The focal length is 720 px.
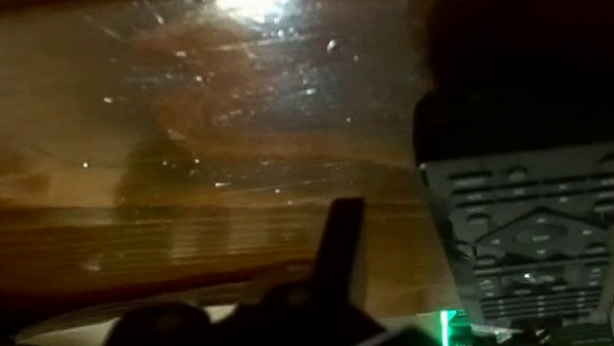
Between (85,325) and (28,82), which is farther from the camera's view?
(85,325)

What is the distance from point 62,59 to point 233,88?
0.117 ft

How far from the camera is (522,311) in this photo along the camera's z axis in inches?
9.28

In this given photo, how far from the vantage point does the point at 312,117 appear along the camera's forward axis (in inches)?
7.17

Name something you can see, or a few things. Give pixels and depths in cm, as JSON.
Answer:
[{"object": "black remote control", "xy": [541, 205], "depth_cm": 16.6}, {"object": "glossy wooden ledge", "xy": [137, 166], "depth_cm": 20.8}]

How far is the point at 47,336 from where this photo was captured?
32.6 centimetres

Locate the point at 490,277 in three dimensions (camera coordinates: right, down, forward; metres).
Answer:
(0.053, 0.031, 0.206)

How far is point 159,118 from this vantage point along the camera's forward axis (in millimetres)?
185

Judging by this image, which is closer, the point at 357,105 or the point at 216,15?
the point at 216,15

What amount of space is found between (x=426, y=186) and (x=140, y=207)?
104 mm

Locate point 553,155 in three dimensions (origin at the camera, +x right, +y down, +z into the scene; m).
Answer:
(0.052, -0.004, 0.147)

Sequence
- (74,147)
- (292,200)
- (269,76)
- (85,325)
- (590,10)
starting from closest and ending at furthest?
(590,10) < (269,76) < (74,147) < (292,200) < (85,325)

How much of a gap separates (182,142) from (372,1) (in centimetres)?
7.3

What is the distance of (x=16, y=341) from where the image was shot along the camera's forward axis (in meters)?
0.33

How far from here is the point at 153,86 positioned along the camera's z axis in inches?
6.74

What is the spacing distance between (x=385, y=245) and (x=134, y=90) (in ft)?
0.39

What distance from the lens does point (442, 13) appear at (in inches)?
5.69

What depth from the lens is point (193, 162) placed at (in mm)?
205
